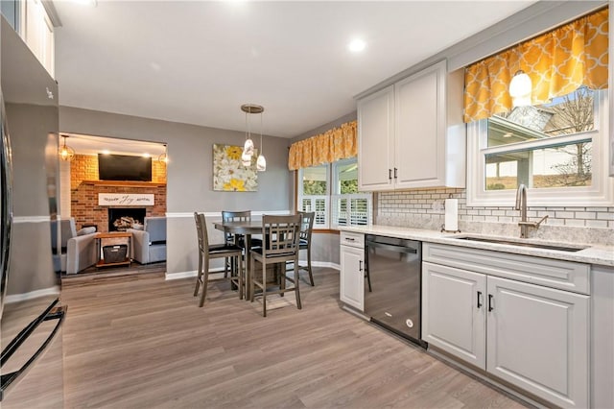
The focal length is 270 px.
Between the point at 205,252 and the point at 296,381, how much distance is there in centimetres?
182

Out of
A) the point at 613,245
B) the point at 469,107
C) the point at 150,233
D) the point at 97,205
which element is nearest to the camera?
the point at 613,245

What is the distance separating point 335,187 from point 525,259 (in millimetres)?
3308

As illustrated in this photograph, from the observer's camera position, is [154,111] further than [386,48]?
Yes

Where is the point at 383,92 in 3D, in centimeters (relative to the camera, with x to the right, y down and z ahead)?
(80, -117, 286)

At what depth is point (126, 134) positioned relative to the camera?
3.96m

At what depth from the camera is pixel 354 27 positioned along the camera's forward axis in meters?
2.00

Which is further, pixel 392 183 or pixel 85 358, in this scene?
pixel 392 183

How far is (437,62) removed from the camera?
2.37 meters

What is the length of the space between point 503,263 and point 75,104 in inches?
191

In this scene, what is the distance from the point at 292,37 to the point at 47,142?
1718mm

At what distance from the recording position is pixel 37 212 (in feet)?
3.50

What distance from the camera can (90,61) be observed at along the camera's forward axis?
2490 mm

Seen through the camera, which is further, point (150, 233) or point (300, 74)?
point (150, 233)

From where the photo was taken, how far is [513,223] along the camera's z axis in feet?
6.98

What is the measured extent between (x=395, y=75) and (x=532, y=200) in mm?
1624

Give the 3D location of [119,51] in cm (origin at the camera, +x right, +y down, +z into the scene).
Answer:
(-159, -129, 232)

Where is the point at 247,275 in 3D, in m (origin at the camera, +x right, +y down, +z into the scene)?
(-0.69, 0.83, 3.22)

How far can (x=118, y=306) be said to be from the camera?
2996 mm

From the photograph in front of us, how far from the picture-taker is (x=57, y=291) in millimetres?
1229

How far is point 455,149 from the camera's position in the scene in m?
2.37

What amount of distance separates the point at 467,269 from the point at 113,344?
8.99 ft

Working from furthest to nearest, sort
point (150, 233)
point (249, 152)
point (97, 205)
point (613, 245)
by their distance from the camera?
point (97, 205), point (150, 233), point (249, 152), point (613, 245)
